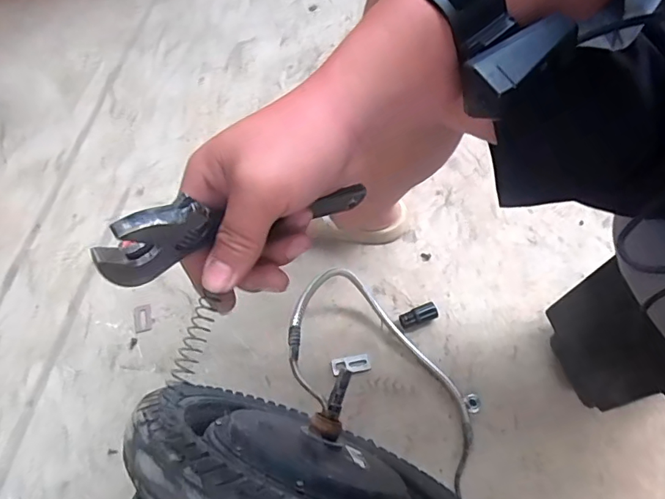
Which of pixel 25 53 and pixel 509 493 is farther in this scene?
pixel 25 53

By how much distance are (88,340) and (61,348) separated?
0.138ft

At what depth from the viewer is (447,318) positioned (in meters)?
0.80

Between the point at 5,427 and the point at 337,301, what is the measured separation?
1.759 feet

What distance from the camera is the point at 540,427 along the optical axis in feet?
2.36

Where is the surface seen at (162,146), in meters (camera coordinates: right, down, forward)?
(-0.326, -0.198, 0.932)

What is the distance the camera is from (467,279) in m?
0.82

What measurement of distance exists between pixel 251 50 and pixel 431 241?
1.850 ft

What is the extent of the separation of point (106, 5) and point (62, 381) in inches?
30.12

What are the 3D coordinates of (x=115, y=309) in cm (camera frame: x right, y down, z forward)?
(-34.8, 9.5, 77.6)

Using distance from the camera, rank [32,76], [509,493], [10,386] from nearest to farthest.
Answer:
1. [509,493]
2. [10,386]
3. [32,76]

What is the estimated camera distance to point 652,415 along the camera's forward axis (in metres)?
0.72

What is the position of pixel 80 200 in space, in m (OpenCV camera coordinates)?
(-0.454, -0.089, 0.876)

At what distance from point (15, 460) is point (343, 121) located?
752 mm

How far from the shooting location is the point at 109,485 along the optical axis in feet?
2.26

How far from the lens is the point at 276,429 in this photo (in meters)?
0.51

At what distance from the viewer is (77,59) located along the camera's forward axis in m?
1.03

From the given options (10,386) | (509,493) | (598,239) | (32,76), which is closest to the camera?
(509,493)

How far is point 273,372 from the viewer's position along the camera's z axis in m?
0.76

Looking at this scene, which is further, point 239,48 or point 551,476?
point 239,48

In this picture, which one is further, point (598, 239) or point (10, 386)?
point (598, 239)

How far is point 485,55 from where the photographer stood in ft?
0.86

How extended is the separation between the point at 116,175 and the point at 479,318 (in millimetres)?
697
